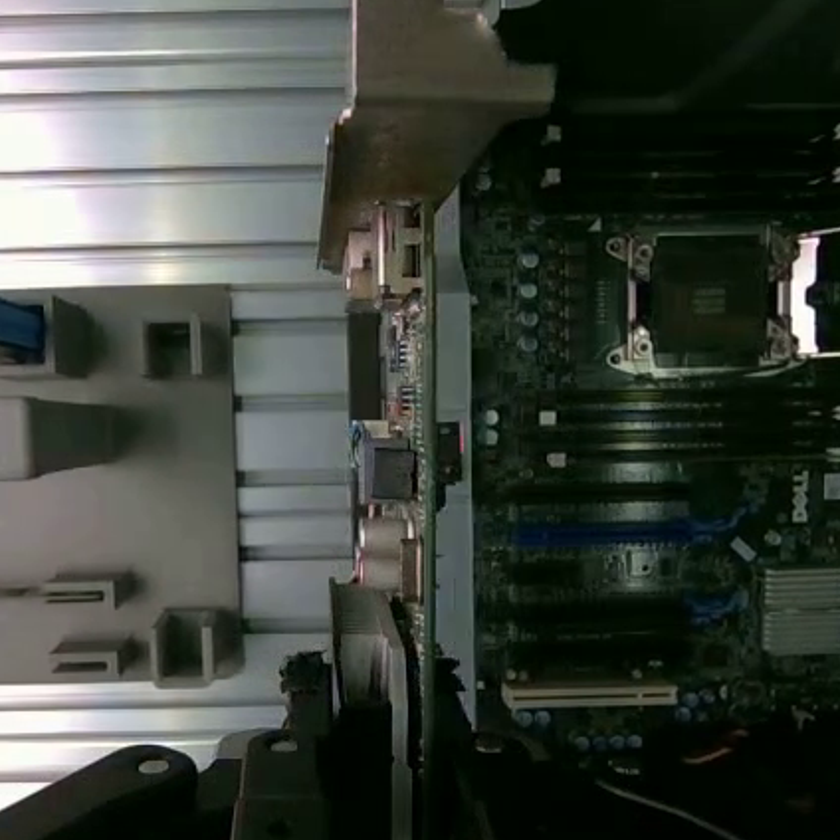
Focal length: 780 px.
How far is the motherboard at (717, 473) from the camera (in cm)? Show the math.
Actual span ~ 30.6 cm
Edge pixels: (710, 120), (723, 722)
Span in pixels = sqrt((723 - 710)**2 + (722 - 120)**2) = 602 px
Distance = focal length * actual span / span in pixels = 780 * 30.6 / 602 = 39.6 cm
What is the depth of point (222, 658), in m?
0.406
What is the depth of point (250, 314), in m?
0.408
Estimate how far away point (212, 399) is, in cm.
40.7
